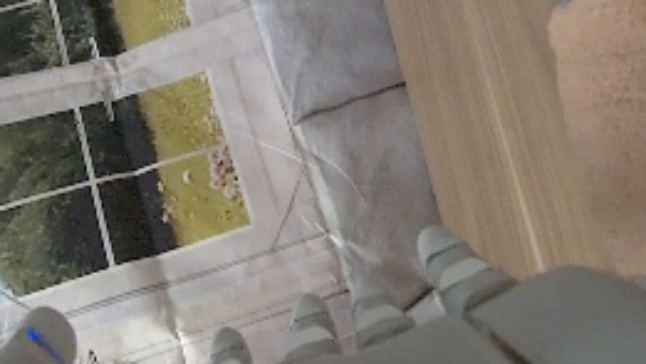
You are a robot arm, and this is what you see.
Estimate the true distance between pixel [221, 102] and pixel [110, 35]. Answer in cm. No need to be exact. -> Best guess: 13 centimeters.
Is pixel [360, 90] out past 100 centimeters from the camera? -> Nope.
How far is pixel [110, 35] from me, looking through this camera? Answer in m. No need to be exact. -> 0.52 meters.
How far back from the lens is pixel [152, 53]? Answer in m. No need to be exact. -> Depth: 0.52 meters.
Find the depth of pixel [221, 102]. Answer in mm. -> Maybe 515 millimeters.
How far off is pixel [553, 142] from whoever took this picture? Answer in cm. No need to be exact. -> It's 31 centimeters away.
